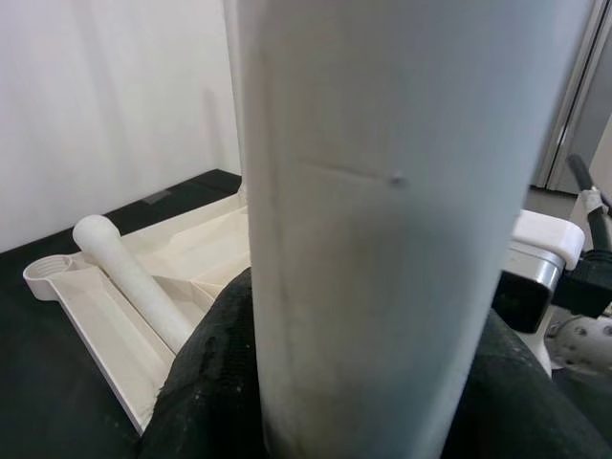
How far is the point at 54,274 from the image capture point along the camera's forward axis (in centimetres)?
52.5

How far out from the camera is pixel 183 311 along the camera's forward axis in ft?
1.53

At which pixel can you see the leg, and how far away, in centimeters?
(382, 191), 5.4 centimeters

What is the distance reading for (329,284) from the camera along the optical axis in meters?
0.06

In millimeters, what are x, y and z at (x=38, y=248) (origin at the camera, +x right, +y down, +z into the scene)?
(-436, 32, 635)

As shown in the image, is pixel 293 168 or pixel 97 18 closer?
pixel 293 168

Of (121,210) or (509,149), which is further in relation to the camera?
(121,210)

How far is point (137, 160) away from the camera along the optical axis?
0.73 meters

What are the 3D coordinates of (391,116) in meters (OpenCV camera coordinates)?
(0.011, -0.014, 0.050)

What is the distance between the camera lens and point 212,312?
0.07 meters

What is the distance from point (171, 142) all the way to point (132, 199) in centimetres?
13.4

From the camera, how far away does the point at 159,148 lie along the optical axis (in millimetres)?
758

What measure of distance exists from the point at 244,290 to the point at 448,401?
0.134ft

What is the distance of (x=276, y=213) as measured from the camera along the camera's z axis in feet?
0.20

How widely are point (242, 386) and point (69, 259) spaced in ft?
1.89

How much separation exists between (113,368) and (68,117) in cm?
41.9

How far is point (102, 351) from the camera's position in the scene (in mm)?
417

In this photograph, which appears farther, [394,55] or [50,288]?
[50,288]
